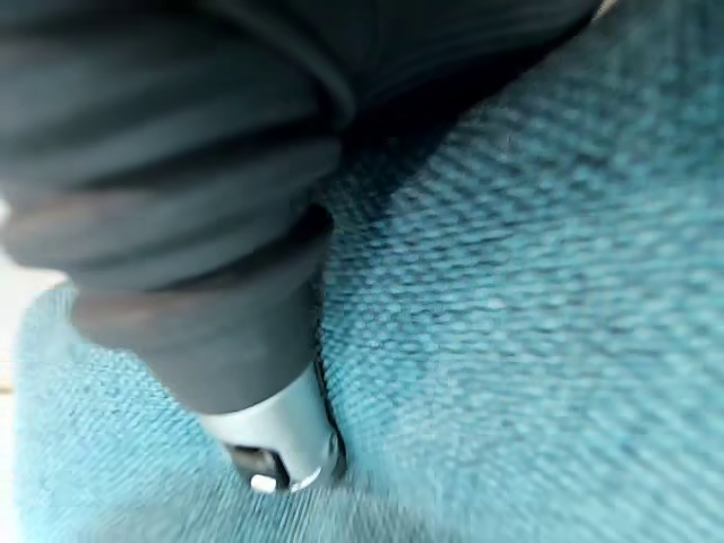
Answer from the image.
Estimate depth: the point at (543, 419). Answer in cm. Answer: around 6.6 centimeters
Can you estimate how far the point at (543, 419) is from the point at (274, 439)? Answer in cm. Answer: around 5.7 centimeters
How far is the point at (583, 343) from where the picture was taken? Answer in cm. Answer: around 6.1 centimeters
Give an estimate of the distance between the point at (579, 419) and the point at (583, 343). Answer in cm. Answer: around 1.4 centimeters
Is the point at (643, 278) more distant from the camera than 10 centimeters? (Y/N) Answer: N
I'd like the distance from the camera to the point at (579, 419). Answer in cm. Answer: around 6.2 centimeters
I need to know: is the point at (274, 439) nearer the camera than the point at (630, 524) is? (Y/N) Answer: N
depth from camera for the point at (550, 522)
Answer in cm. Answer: around 6.5 centimeters
